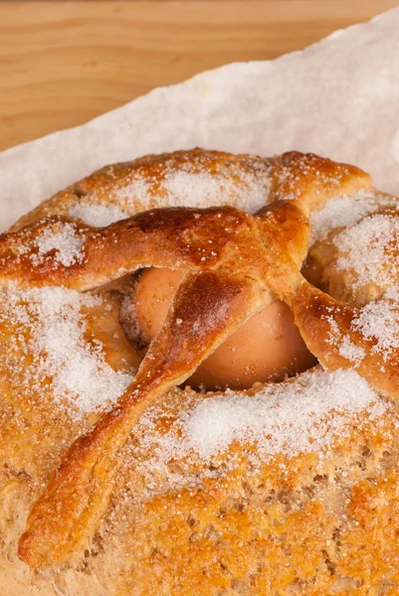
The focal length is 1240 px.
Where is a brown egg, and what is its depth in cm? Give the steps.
Pixel: (242, 348)
Edges: (134, 298), (307, 368)
Size in pixels = √((307 − 134)² + (368 − 298)²) = 187 px
Real size ≈ 5.5 cm
Depth = focal length × real size / size in pixels = 1240 × 5.5 / 187 = 36.5 cm
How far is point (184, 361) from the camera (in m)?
0.347
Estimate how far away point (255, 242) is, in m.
0.362
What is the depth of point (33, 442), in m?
0.353
